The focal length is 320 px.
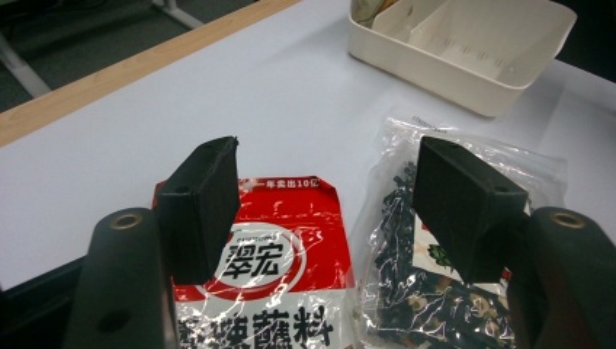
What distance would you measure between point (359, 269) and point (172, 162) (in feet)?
0.65

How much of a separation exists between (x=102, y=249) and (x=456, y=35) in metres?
0.51

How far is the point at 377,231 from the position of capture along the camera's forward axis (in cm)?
25.3

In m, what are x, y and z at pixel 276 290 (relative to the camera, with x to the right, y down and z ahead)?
(-0.023, 0.083, 0.228)

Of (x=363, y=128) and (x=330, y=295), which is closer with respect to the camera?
(x=330, y=295)

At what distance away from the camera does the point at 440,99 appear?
39.3cm

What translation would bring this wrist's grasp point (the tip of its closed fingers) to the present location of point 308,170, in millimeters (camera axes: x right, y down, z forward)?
(-4, 1, 198)

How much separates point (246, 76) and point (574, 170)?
38.5 cm

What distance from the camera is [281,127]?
13.37 inches

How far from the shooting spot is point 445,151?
0.09 metres

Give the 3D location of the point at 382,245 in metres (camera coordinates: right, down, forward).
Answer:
(0.057, 0.054, 0.242)

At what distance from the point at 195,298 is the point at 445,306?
0.17 m

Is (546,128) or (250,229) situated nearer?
(250,229)

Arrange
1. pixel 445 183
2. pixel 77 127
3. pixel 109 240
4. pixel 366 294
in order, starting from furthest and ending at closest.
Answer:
pixel 77 127 → pixel 366 294 → pixel 445 183 → pixel 109 240

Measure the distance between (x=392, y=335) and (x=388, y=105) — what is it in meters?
0.26

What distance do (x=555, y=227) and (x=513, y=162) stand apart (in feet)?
1.04

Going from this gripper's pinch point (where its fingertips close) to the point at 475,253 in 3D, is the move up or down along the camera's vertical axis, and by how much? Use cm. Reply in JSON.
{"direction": "down", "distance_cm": 2.4}

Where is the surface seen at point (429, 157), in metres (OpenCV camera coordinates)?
(0.038, -0.005, 0.098)

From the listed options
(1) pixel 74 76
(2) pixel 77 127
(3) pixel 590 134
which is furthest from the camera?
(1) pixel 74 76

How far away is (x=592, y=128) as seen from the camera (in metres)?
0.38

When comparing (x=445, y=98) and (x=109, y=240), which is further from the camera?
(x=445, y=98)

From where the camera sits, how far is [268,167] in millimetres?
304

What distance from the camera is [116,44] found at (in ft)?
5.02

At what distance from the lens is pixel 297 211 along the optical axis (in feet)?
0.88

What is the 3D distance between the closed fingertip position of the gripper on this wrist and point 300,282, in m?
0.15

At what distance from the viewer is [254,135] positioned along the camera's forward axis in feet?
1.08

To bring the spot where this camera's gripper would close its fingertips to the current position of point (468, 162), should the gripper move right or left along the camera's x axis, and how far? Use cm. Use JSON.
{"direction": "right", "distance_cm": 4.0}
